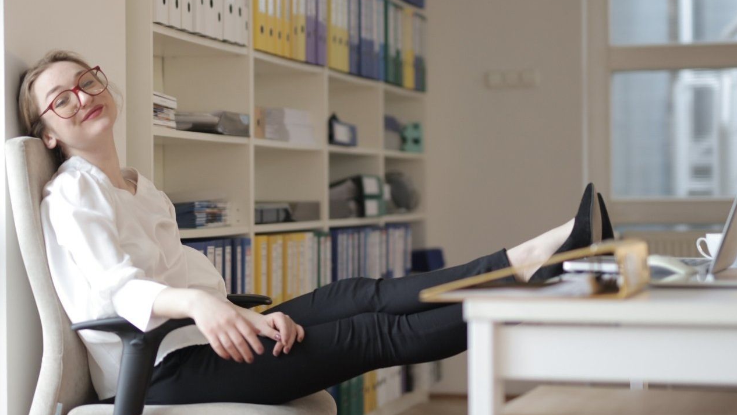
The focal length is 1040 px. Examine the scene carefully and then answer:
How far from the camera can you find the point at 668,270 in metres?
1.83

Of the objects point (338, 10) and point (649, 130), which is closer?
point (338, 10)

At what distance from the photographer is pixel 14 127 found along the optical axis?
7.21 ft

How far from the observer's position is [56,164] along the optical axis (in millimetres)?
2235

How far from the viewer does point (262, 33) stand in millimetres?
3386

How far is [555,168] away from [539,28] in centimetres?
67

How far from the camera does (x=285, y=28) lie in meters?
3.56

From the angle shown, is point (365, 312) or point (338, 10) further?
point (338, 10)

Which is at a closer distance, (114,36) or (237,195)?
(114,36)

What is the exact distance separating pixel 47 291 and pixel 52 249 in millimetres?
84

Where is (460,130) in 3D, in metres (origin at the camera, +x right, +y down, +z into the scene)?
(0.45, -0.37, 5.08)

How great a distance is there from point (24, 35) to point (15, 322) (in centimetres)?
61

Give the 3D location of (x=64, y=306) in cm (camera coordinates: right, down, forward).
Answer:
(-61, 20, 207)

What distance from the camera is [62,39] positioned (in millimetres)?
2356

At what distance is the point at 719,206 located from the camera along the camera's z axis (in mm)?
4976

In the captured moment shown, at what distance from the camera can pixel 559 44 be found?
4979 mm

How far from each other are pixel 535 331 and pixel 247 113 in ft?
6.37

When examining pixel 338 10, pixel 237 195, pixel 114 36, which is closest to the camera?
pixel 114 36

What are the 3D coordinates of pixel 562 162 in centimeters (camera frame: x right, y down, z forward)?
(93, -22, 500)

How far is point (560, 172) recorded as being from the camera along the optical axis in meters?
5.00

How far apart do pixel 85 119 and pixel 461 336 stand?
36.2 inches

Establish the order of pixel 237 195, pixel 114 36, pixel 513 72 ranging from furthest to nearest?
1. pixel 513 72
2. pixel 237 195
3. pixel 114 36

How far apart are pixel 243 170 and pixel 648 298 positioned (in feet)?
6.31
